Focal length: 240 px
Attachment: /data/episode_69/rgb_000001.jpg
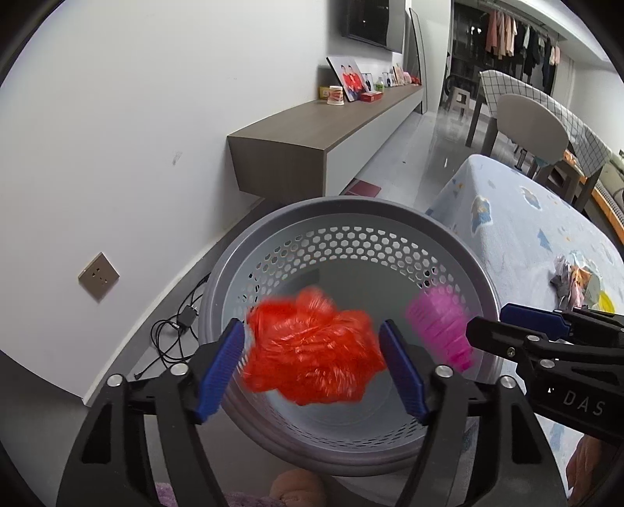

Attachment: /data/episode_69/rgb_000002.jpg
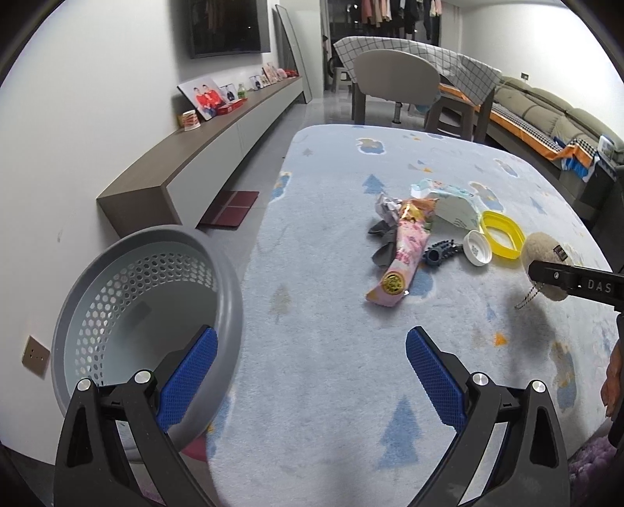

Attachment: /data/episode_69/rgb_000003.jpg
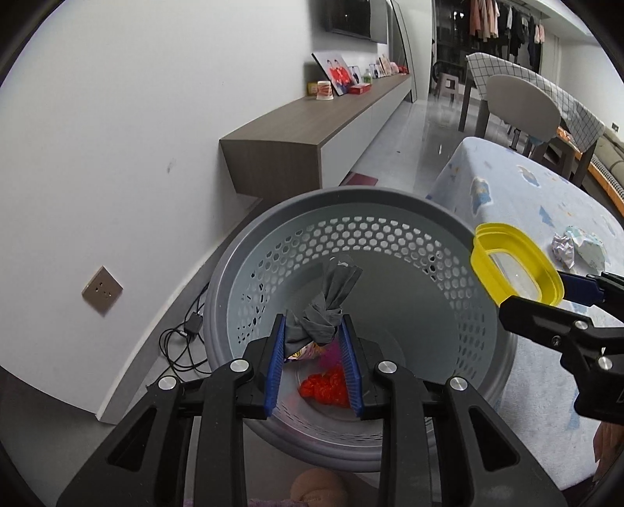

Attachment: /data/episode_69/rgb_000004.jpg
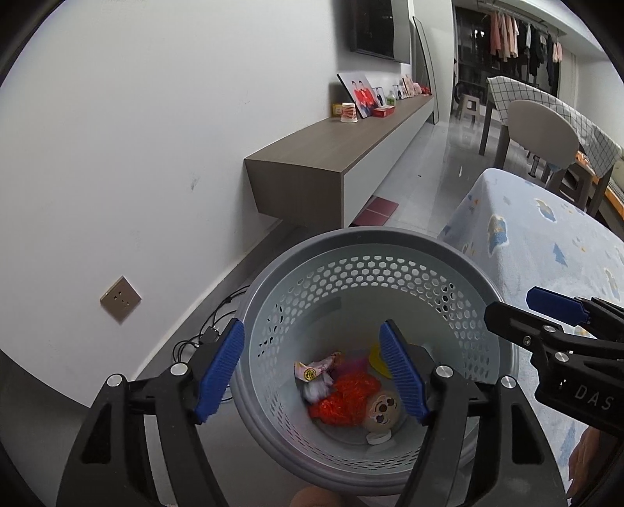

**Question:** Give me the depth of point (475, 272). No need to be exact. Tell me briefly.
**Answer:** 21 centimetres from the camera.

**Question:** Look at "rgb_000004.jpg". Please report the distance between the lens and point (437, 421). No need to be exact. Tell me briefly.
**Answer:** Depth: 5 centimetres.

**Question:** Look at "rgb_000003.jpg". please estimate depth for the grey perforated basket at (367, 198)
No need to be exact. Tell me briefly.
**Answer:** It's roughly 26 centimetres from the lens.

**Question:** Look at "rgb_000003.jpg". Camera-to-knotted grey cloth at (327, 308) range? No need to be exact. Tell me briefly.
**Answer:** The knotted grey cloth at (327, 308) sits about 12 centimetres away.

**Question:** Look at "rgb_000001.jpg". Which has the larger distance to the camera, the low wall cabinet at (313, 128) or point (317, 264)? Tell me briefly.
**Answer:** The more distant is the low wall cabinet at (313, 128).

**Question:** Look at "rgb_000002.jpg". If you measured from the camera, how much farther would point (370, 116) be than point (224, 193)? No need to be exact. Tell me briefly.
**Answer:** Depth difference is 107 centimetres.

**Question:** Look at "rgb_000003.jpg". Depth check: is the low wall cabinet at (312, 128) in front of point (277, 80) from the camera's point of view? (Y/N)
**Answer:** Y.

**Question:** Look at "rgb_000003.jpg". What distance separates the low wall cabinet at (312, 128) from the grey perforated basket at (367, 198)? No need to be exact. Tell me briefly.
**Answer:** roughly 44 centimetres

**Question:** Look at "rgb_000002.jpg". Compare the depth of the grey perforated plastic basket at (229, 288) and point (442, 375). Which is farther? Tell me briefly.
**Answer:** The grey perforated plastic basket at (229, 288) sits farther back.

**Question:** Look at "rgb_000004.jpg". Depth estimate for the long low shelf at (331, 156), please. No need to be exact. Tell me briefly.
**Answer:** Depth: 61 centimetres.

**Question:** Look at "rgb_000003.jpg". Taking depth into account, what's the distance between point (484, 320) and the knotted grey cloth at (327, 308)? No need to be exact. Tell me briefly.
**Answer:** It comes to 16 centimetres.

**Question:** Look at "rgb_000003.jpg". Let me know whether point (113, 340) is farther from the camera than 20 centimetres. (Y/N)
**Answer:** Y.

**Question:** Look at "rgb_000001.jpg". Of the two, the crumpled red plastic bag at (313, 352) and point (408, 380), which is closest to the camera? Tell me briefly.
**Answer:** Looks like point (408, 380).

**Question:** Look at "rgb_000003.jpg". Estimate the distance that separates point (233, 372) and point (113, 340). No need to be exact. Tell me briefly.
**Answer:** Just about 63 centimetres.

